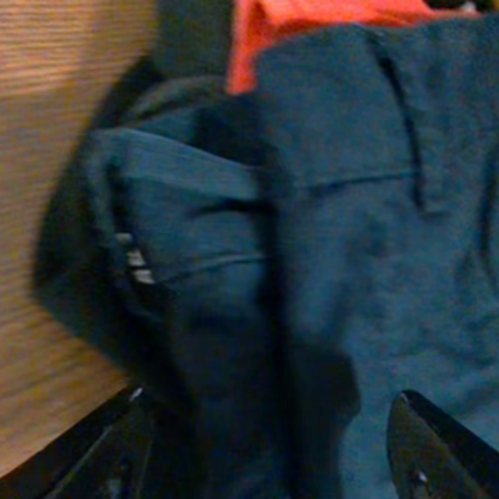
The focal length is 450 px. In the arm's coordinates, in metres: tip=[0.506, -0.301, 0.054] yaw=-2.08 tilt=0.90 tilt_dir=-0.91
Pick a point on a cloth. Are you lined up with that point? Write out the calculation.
Cloth: pixel (269, 20)
Where the gripper would land if lowered vertically: (246, 414)
Error right in the image ≈ -0.003 m
Error up in the image ≈ 0.107 m
Image right, in the arm's axes = (cos(yaw), sin(yaw)) = (cos(-2.08), sin(-2.08)) = (-0.487, -0.873)
Image up, in the arm's axes = (-sin(yaw), cos(yaw)) = (0.873, -0.487)
Move = error right × image right + error up × image up = -0.003 × (-0.487, -0.873) + 0.107 × (0.873, -0.487) = (0.095, -0.049) m
New position = tip + move = (0.506, -0.301) + (0.095, -0.049) = (0.601, -0.350) m
Length of the move = √(0.095² + (-0.049)²) = 0.107 m
Lined up (within 0.02 m)? 0.107 ≥ 0.02, so no
